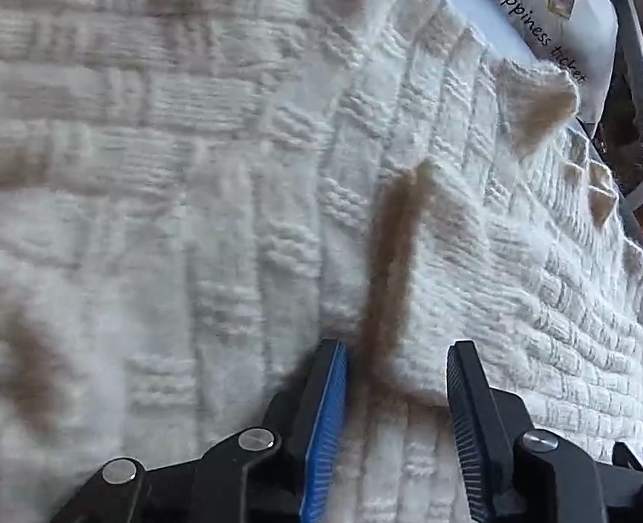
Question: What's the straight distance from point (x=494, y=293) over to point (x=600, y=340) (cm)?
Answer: about 13.7 cm

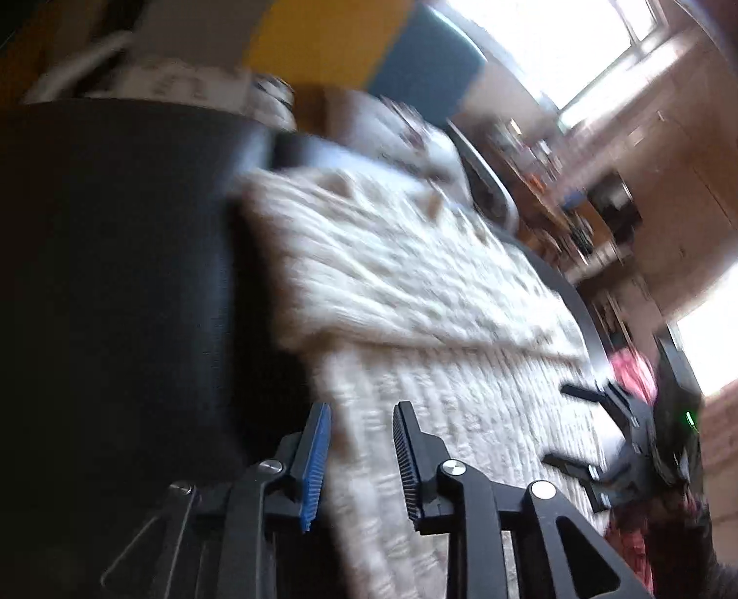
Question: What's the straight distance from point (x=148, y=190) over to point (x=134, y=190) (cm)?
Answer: about 1.1 cm

